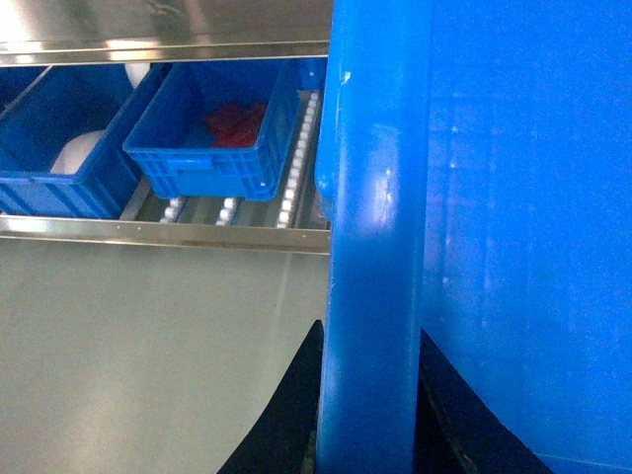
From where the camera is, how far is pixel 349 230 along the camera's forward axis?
7.0cm

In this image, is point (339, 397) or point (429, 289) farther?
point (429, 289)

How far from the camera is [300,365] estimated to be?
0.076 meters

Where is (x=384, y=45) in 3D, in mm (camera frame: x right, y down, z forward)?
(11, -37, 72)

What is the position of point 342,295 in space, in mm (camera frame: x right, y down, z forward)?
(3, 8, 68)

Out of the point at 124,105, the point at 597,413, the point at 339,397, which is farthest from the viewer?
the point at 124,105

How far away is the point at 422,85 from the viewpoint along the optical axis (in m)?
0.072

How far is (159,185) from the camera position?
0.945m

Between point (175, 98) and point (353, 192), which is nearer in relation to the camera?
point (353, 192)

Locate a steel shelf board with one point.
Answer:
[168, 44]

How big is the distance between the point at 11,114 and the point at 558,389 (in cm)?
125.4

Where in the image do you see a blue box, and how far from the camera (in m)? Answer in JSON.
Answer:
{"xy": [212, 133], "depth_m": 1.068}

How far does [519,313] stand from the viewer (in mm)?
211

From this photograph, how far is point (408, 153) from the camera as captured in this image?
7.1 centimetres

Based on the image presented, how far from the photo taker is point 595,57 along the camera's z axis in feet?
0.755

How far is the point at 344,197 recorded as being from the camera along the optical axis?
0.233 ft

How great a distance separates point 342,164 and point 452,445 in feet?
0.166

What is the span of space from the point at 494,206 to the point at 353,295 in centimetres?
17.8

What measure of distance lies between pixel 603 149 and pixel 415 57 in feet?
0.695
